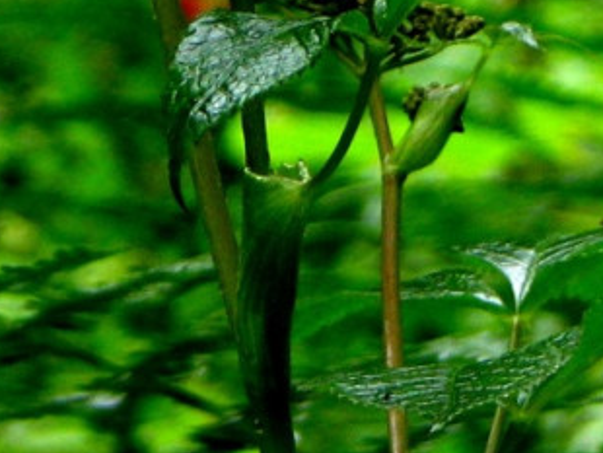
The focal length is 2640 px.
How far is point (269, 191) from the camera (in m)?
0.60
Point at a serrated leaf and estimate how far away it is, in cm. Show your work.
Location: (460, 382)
Edges: (316, 385), (570, 360)
Span in pixels = √((570 − 316)² + (385 − 360)²) = 255 px
True span ≈ 5.8 cm
Depth = focal length × true span / span in pixels = 2640 × 5.8 / 255 = 60.0 cm
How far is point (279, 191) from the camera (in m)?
0.60
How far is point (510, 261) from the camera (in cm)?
69.1
